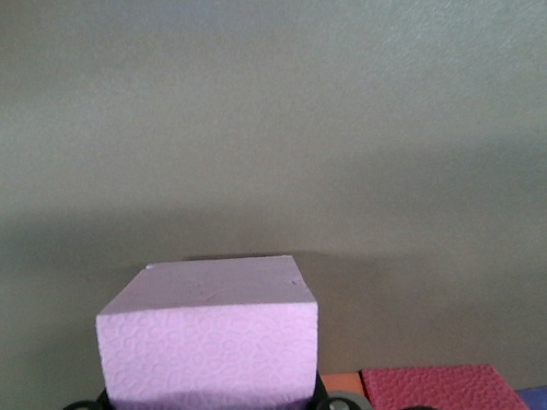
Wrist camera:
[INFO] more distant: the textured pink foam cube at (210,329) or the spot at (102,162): The spot at (102,162)
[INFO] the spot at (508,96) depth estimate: 0.177 m
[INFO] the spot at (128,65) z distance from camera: 0.179 m
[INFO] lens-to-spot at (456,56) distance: 0.175 m
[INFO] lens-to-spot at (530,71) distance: 0.175 m
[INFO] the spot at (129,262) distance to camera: 0.197 m
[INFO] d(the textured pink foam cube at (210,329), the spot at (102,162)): 0.111 m
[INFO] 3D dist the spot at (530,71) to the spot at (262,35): 0.109 m
